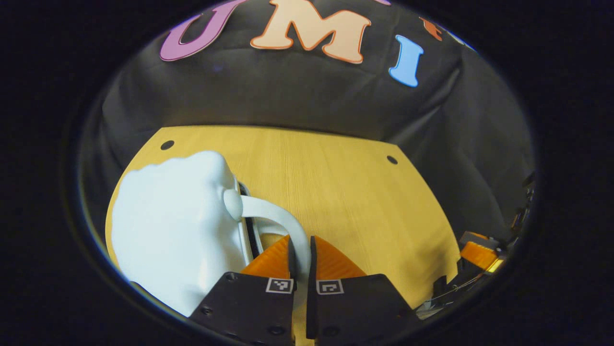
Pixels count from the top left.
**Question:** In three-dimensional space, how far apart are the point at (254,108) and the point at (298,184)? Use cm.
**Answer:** ~31.3 centimetres

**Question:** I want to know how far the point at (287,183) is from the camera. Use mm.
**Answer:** ~342 millimetres

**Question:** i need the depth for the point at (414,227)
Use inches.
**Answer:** ~12.2 inches

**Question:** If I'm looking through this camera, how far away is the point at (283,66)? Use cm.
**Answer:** ~32.3 centimetres

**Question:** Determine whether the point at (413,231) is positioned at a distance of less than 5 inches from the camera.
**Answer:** no

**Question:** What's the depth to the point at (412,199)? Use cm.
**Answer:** ~38.6 centimetres

